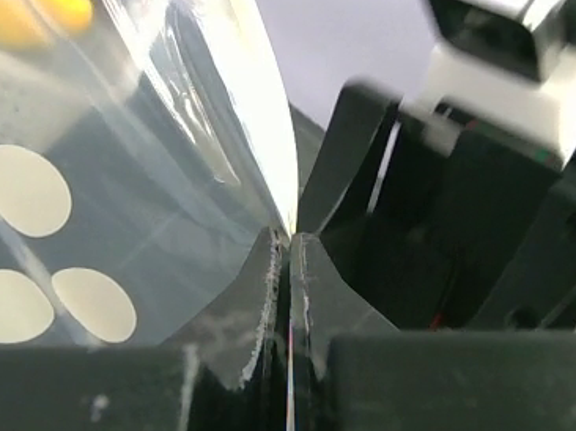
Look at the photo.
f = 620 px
Measured from the camera, the spot at pixel <409, 202> is 22.3 cm away.
The difference in camera distance, the spot at pixel <101, 88> minus the spot at pixel <343, 313>, is 3.8 cm.
Between the spot at pixel <354, 346> and the spot at pixel <535, 246>, the greater distance from the camera belongs to the spot at pixel <535, 246>.
